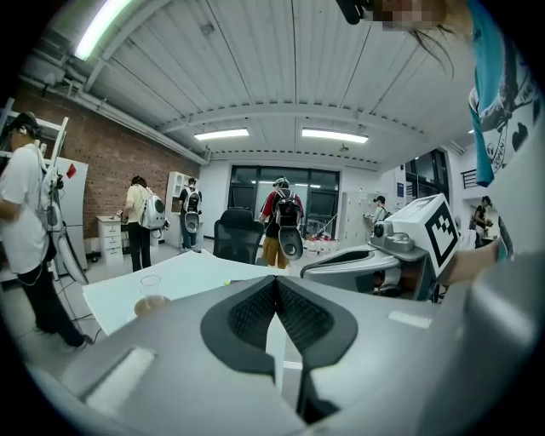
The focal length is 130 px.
Depth order question: does point <204, 108> come after point <373, 202> going away from the camera?

no

What distance is point <187, 163> from the camera at? [feet] Digits only.

11.0

If I'm looking through this camera, how far away is point <352, 243>? [feet] Digits only.

10.0

